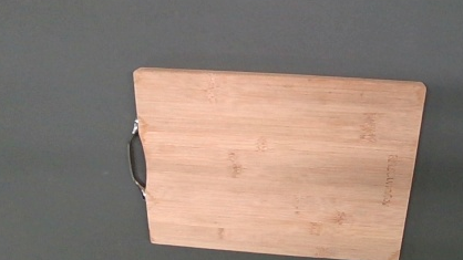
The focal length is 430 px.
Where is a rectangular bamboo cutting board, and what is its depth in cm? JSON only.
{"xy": [278, 166], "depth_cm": 51.9}
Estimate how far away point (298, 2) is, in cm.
46.0
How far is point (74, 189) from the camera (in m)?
0.57
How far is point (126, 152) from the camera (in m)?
0.54
